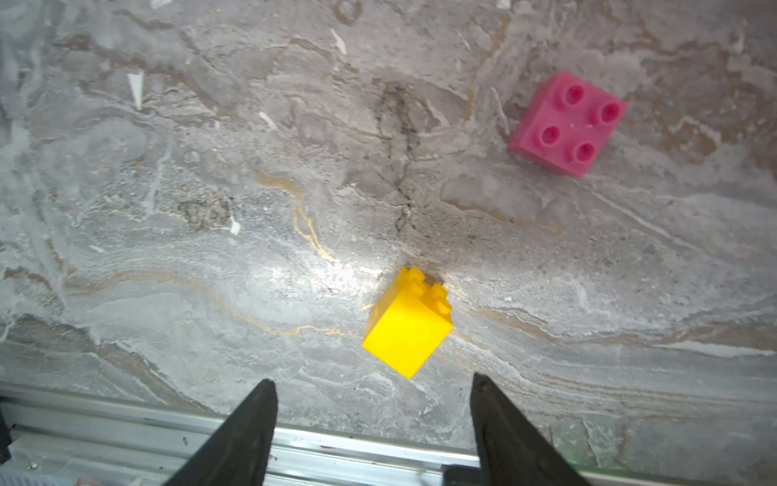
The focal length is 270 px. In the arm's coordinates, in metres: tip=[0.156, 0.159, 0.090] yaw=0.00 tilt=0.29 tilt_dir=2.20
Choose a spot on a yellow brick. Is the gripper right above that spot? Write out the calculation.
Yellow brick: pixel (408, 325)
Going straight down, the gripper lands at: (382, 321)
Error right in the image ~ 0.013 m
Error up in the image ~ -0.001 m
Image right, in the arm's axes = (cos(yaw), sin(yaw)) = (cos(0.00), sin(0.00)) = (1.000, 0.000)
Image up, in the arm's axes = (-sin(yaw), cos(yaw)) = (0.000, 1.000)
Move = error right * image right + error up * image up = 0.013 * (1.000, 0.000) + (-0.001) * (0.000, 1.000) = (0.013, -0.001) m
Target = tip + move = (0.156, 0.159) + (0.013, -0.001) = (0.169, 0.158) m
Distance to move = sqrt(0.013**2 + (-0.001)**2) = 0.013 m
Lined up (within 0.02 m)? 0.013 < 0.02, so yes
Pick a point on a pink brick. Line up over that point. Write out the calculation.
Pink brick: pixel (573, 115)
Going straight down, the gripper lands at: (382, 321)
Error right in the image ~ 0.080 m
Error up in the image ~ 0.092 m
Image right, in the arm's axes = (cos(yaw), sin(yaw)) = (cos(0.00), sin(0.00)) = (1.000, 0.000)
Image up, in the arm's axes = (-sin(yaw), cos(yaw)) = (0.000, 1.000)
Move = error right * image right + error up * image up = 0.080 * (1.000, 0.000) + 0.092 * (0.000, 1.000) = (0.080, 0.092) m
Target = tip + move = (0.156, 0.159) + (0.080, 0.092) = (0.236, 0.251) m
Distance to move = sqrt(0.080**2 + 0.092**2) = 0.122 m
Lined up to begin with (within 0.02 m)? 0.122 >= 0.02, so no
